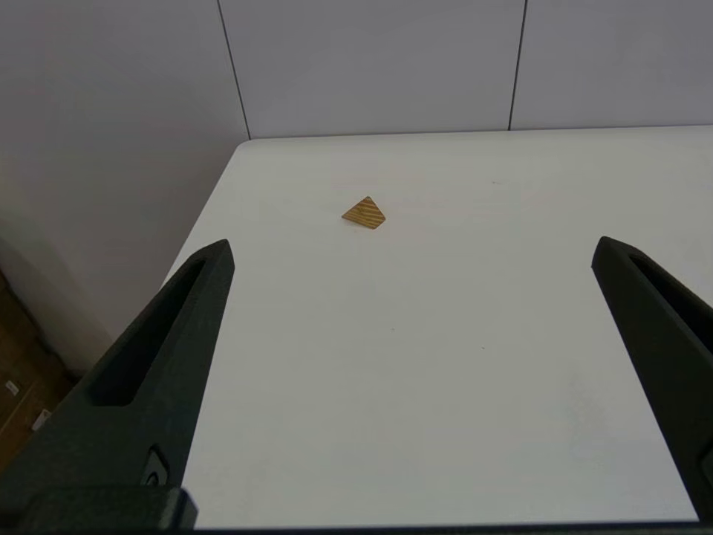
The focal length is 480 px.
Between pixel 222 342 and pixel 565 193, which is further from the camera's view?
pixel 565 193

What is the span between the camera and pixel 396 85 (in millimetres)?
688

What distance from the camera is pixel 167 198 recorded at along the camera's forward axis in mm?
849

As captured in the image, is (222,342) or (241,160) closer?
(222,342)

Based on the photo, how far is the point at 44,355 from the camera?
1.194m

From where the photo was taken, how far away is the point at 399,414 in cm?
36.4

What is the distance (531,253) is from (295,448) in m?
0.310

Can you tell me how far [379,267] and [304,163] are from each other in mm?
252

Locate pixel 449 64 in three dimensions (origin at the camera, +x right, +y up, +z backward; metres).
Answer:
(0.131, 0.283, -0.663)

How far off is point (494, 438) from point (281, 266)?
0.905ft

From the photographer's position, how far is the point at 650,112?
0.685m

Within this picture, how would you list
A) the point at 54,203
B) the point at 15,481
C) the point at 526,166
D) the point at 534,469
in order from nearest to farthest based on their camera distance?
the point at 15,481
the point at 534,469
the point at 526,166
the point at 54,203

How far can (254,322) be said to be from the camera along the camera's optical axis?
17.70 inches

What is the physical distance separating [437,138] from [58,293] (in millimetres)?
883

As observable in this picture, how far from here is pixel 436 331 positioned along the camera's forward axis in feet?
1.395

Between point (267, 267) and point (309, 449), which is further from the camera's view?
point (267, 267)

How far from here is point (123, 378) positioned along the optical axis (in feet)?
0.274

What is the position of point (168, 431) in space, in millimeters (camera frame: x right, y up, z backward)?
(-31, -27, -80)

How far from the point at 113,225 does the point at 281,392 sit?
0.665 m

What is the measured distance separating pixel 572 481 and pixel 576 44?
570mm

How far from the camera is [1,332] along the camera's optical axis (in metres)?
1.061

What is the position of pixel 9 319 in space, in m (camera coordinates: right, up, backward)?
(-0.752, -0.114, -1.078)

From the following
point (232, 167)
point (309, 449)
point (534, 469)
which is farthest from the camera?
point (232, 167)
